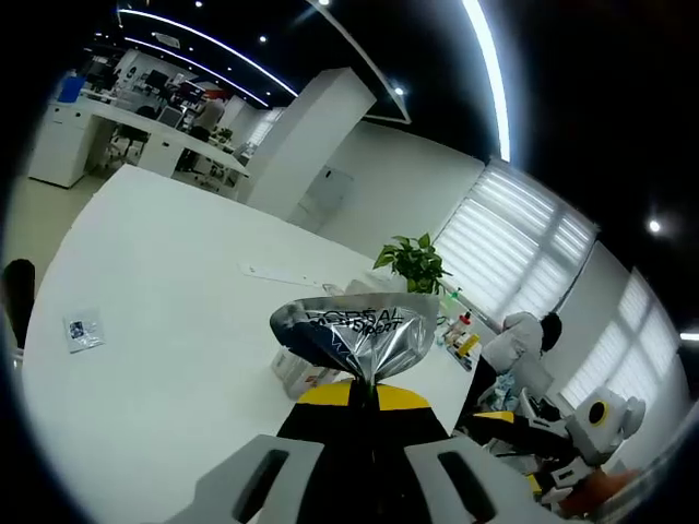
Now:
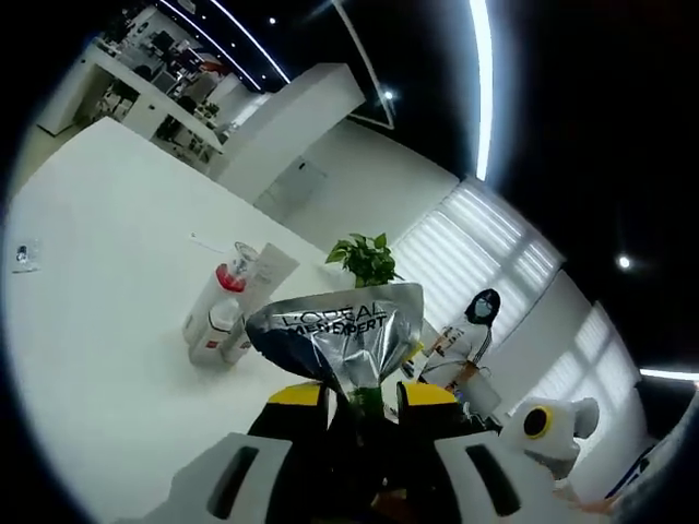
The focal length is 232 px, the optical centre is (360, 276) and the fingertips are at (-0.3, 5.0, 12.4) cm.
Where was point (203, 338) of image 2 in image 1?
[302, 374]
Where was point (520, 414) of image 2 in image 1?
[586, 404]
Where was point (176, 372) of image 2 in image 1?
[273, 406]
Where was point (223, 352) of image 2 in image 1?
[314, 380]
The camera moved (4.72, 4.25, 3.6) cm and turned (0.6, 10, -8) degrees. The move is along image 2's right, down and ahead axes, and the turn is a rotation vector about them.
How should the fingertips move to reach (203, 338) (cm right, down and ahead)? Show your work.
In image 1: (302, 374)
Lens distortion: too large to triangulate
Depth ≈ 22.9 cm
Right of the camera ≈ -19.2 cm
Down from the camera ≈ 7.6 cm
Offset = (right, down, depth) - fingertips = (-19.2, 7.6, 22.9) - (-0.3, 5.0, 12.4) = (-18.9, 2.6, 10.5) cm
Between the fingers? no
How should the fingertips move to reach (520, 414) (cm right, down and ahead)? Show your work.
In image 1: (586, 404)
Lens distortion: too large to triangulate
Depth ≈ 13.1 cm
Right of the camera ≈ 13.2 cm
Down from the camera ≈ 11.4 cm
Offset = (right, down, depth) - fingertips = (13.2, 11.4, 13.1) - (-0.3, 5.0, 12.4) = (13.5, 6.4, 0.7) cm
Between the fingers? no
